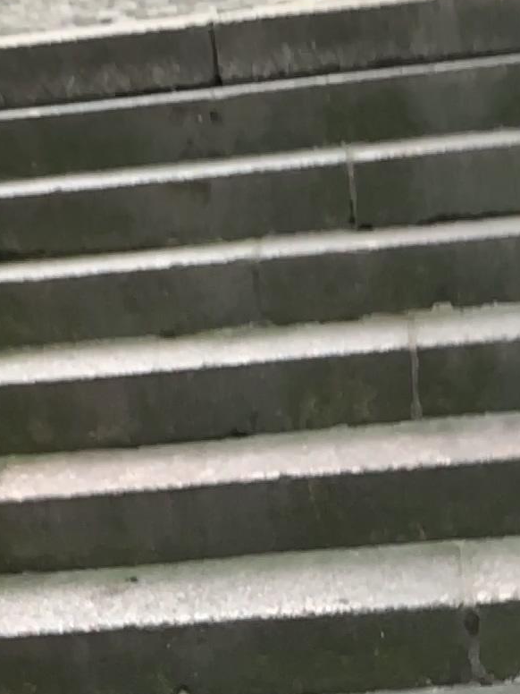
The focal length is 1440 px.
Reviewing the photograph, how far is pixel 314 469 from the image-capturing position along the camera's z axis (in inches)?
109

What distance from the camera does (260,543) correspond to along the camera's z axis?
268 centimetres

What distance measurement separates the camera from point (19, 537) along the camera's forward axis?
2.75 meters

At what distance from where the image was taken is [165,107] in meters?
3.88

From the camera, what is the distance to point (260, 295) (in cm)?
325

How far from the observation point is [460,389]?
292 centimetres

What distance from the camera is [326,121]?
3.79 m

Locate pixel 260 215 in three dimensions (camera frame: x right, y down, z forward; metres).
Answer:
(0.00, -0.31, 3.52)

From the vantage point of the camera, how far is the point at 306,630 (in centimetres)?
245

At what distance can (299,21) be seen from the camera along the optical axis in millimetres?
3885
